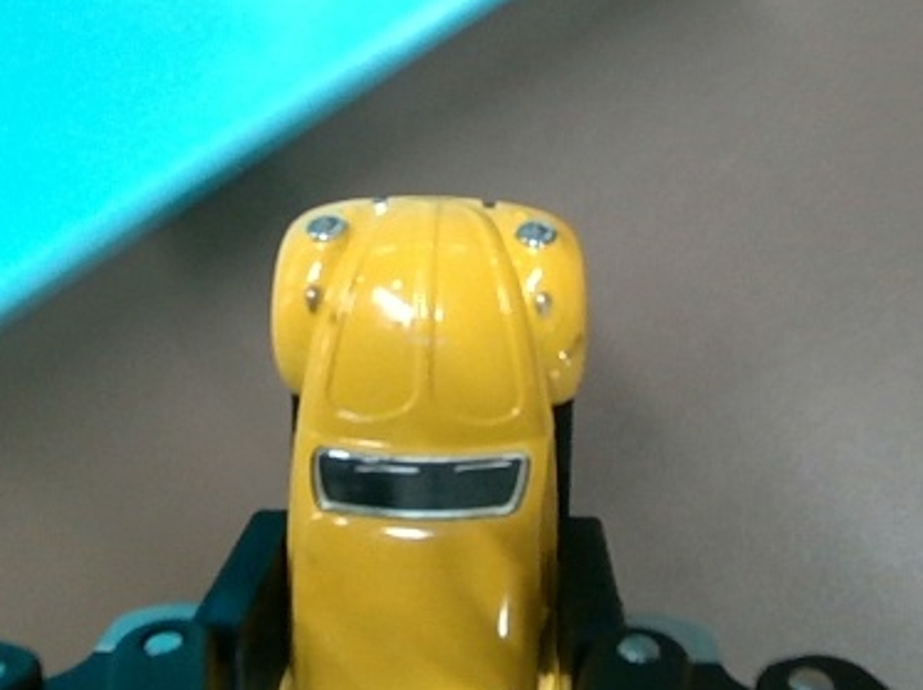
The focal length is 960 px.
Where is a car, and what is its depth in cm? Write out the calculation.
Position in the image: (424, 490)
Opposite edges: (290, 509), (562, 509)
Apparent size = 562 - 290 = 272 px
Physical size ≈ 3.9 cm
Depth = focal length * physical size / apparent size = 960 * 3.9 / 272 = 13.8 cm
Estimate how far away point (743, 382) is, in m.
0.318
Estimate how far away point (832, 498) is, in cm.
32.1
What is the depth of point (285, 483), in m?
0.328
